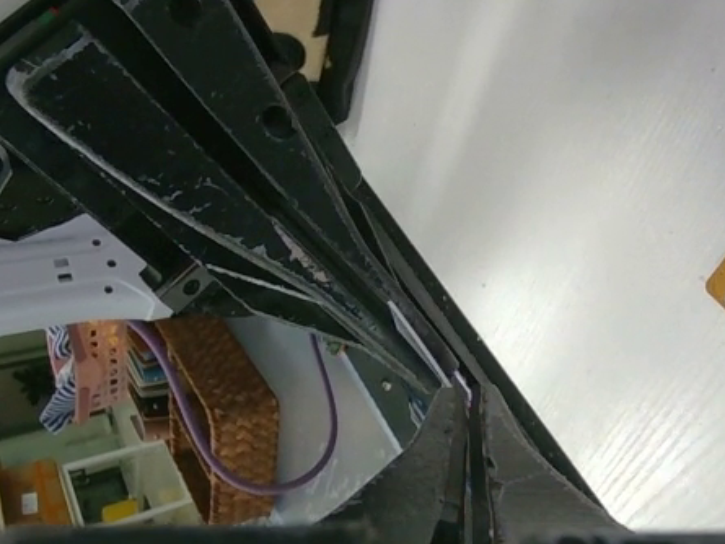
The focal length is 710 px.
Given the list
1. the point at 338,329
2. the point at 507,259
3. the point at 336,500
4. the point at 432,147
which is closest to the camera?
the point at 338,329

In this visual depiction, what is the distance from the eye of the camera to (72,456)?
4.616 meters

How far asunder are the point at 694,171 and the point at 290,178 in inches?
7.92

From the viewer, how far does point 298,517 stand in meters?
0.825

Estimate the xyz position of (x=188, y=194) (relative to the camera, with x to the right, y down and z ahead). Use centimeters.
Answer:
(-4.1, -1.9, 18.2)

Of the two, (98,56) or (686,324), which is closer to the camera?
(98,56)

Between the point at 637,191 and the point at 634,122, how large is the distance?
32 millimetres

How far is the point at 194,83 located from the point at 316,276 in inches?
2.12

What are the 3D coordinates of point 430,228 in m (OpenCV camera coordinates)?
(0.049, -0.030, 0.496)

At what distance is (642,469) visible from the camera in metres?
0.352

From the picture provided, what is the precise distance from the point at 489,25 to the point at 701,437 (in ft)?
0.843

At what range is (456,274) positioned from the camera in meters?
0.477

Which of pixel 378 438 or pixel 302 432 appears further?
pixel 302 432

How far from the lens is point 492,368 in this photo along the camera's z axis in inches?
18.08

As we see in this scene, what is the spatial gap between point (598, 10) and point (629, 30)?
23 millimetres

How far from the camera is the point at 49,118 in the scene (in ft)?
0.548

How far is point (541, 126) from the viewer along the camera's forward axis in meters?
0.383

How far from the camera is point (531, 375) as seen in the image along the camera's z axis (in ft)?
1.388

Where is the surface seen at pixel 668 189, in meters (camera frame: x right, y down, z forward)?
(0.143, -0.039, 0.314)

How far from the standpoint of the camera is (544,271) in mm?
399

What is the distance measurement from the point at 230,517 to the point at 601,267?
0.626 meters

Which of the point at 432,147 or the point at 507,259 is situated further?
the point at 432,147

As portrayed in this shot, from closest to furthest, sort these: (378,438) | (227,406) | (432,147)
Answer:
(432,147), (378,438), (227,406)
